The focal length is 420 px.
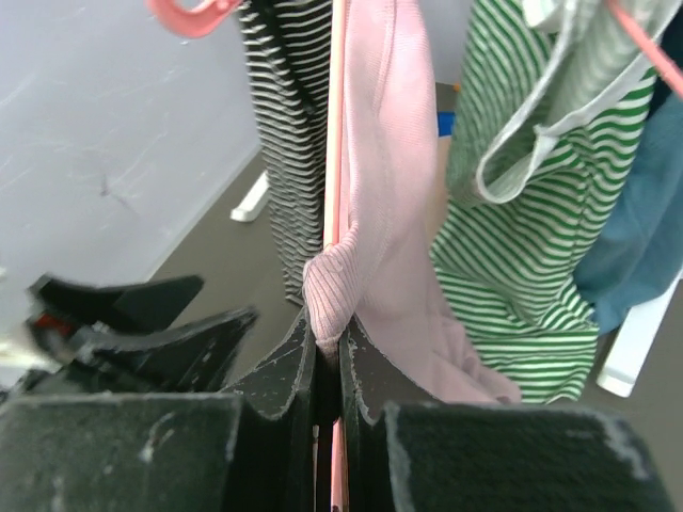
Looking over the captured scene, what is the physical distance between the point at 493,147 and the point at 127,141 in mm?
586

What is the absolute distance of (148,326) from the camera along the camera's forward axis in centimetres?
35.4

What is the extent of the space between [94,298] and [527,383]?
416 millimetres

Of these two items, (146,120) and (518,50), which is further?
(146,120)

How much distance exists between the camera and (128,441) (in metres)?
0.032

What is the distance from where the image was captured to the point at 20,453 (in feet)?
0.102

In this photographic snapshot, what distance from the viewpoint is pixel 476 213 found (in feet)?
1.486

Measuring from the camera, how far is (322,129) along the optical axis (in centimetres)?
42.3

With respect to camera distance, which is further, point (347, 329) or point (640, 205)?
point (640, 205)

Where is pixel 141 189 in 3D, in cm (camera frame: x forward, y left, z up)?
(69.0, 33.2, 11.7)

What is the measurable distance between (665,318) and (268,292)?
1.573 ft

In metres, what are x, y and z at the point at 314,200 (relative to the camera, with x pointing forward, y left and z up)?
(0.455, 0.029, 0.065)

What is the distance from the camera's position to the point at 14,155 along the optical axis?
1.750 ft

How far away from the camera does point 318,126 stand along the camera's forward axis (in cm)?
41.7

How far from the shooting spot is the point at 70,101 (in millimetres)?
561

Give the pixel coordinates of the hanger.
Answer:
(335, 140)

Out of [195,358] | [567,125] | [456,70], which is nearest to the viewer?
[567,125]

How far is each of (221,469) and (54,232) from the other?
0.712 m
